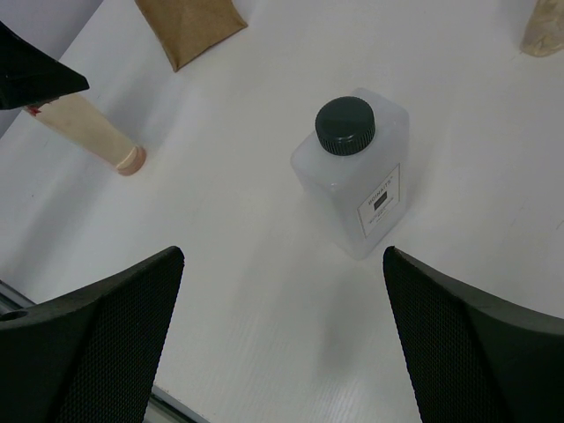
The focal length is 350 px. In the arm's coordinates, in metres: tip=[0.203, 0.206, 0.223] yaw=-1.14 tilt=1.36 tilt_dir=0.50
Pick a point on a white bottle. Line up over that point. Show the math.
White bottle: pixel (349, 165)
Where the gripper would land: (354, 323)
Error right in the image ~ 0.026 m
Error up in the image ~ 0.069 m
Image right, in the arm's axes = (cos(yaw), sin(yaw)) = (cos(-1.14), sin(-1.14)) = (0.418, -0.909)
Image up, in the arm's axes = (-sin(yaw), cos(yaw)) = (0.909, 0.418)
Move = error right * image right + error up * image up = 0.026 * (0.418, -0.909) + 0.069 * (0.909, 0.418) = (0.074, 0.005) m
Target = tip + move = (0.203, 0.206) + (0.074, 0.005) = (0.277, 0.211) m
Length of the move = sqrt(0.074**2 + 0.005**2) = 0.074 m
Already lined up (within 0.02 m)? 0.074 >= 0.02, so no
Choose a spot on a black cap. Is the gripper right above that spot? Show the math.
Black cap: pixel (345, 127)
Where the gripper would land: (354, 323)
Error right in the image ~ 0.029 m, ignoring height (the point only appears left of the landing spot because of the viewpoint)
Error up in the image ~ 0.084 m
Image right, in the arm's axes = (cos(yaw), sin(yaw)) = (cos(-1.14), sin(-1.14)) = (0.418, -0.909)
Image up, in the arm's axes = (-sin(yaw), cos(yaw)) = (0.909, 0.418)
Move = error right * image right + error up * image up = 0.029 * (0.418, -0.909) + 0.084 * (0.909, 0.418) = (0.088, 0.009) m
Target = tip + move = (0.203, 0.206) + (0.088, 0.009) = (0.291, 0.215) m
Length of the move = sqrt(0.088**2 + 0.009**2) = 0.088 m
Lined up (within 0.02 m)? 0.088 >= 0.02, so no
